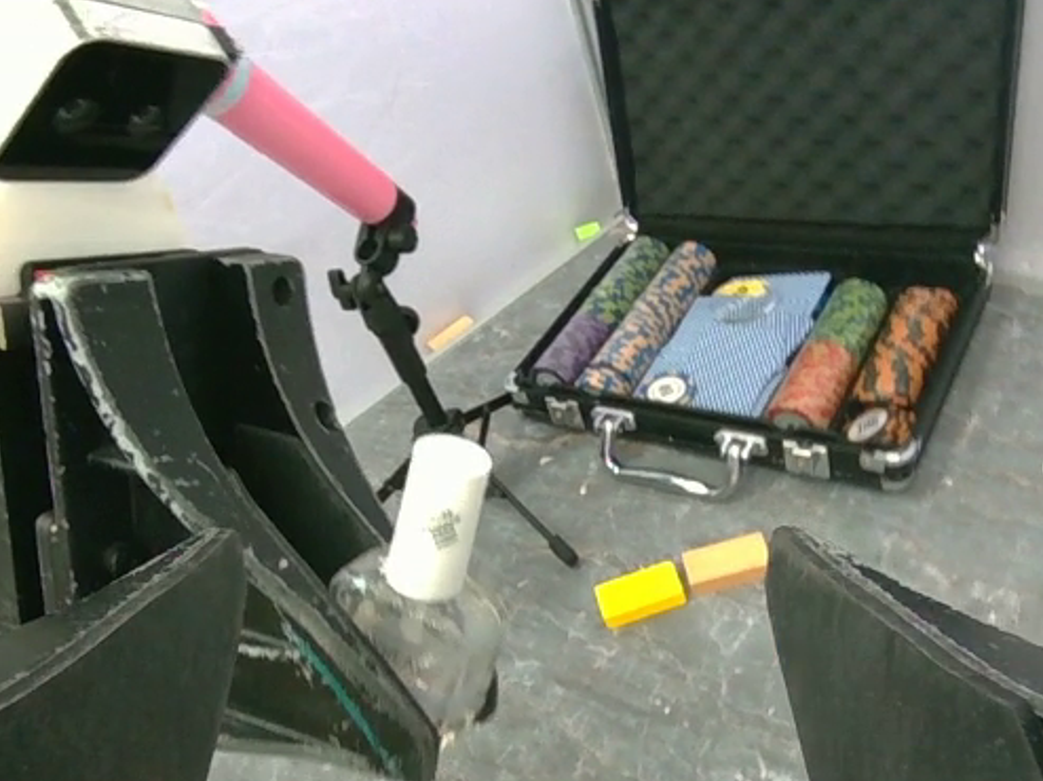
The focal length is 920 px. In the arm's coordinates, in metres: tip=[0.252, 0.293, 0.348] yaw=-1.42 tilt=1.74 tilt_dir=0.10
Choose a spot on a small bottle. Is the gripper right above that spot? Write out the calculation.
Small bottle: at (423, 611)
Spot straight below the gripper: below the picture
Offset right in the picture ≈ -0.029 m
Offset up in the picture ≈ 0.018 m
Picture right, in the arm's axes = (cos(yaw), sin(yaw)) = (cos(-1.42), sin(-1.42)) = (0.150, -0.989)
Picture up, in the arm's axes = (-sin(yaw), cos(yaw)) = (0.989, 0.150)
Move = offset right × picture right + offset up × picture up = -0.029 × (0.150, -0.989) + 0.018 × (0.989, 0.150) = (0.013, 0.031) m
Goal = tip + move = (0.252, 0.293) + (0.013, 0.031) = (0.265, 0.324) m
Length of the move = √(0.013² + 0.031²) = 0.034 m
Lined up (within 0.02 m)? 0.034 ≥ 0.02, so no
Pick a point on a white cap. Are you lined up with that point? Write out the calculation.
White cap: at (448, 467)
Spot straight below the gripper: below the picture
Offset right in the picture ≈ -0.014 m
Offset up in the picture ≈ 0.029 m
Picture right, in the arm's axes = (cos(yaw), sin(yaw)) = (cos(-1.42), sin(-1.42)) = (0.150, -0.989)
Picture up, in the arm's axes = (-sin(yaw), cos(yaw)) = (0.989, 0.150)
Move = offset right × picture right + offset up × picture up = -0.014 × (0.150, -0.989) + 0.029 × (0.989, 0.150) = (0.027, 0.018) m
Goal = tip + move = (0.252, 0.293) + (0.027, 0.018) = (0.279, 0.311) m
Length of the move = √(0.027² + 0.018²) = 0.032 m
Lined up (within 0.02 m)? 0.032 ≥ 0.02, so no
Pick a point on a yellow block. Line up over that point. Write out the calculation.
Yellow block: at (640, 594)
Spot straight below the gripper: below the picture
Offset right in the picture ≈ -0.024 m
Offset up in the picture ≈ 0.253 m
Picture right, in the arm's axes = (cos(yaw), sin(yaw)) = (cos(-1.42), sin(-1.42)) = (0.150, -0.989)
Picture up, in the arm's axes = (-sin(yaw), cos(yaw)) = (0.989, 0.150)
Move = offset right × picture right + offset up × picture up = -0.024 × (0.150, -0.989) + 0.253 × (0.989, 0.150) = (0.247, 0.062) m
Goal = tip + move = (0.252, 0.293) + (0.247, 0.062) = (0.499, 0.355) m
Length of the move = √(0.247² + 0.062²) = 0.255 m
Lined up to begin with (within 0.02 m)? 0.255 ≥ 0.02, so no
